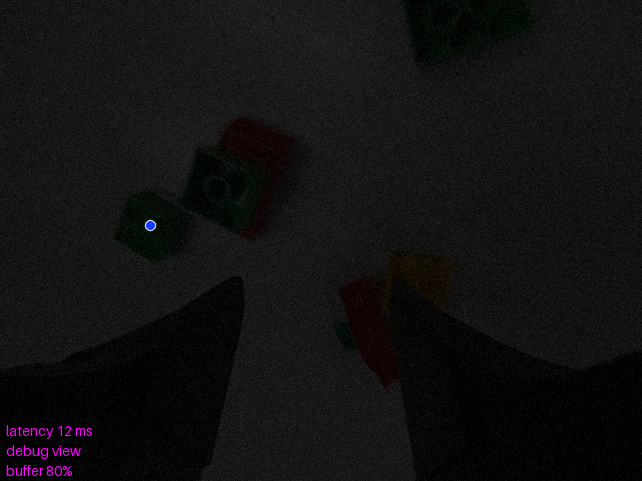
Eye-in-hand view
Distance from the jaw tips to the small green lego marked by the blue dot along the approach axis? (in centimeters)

7.1 cm

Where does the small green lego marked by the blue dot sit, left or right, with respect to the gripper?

left

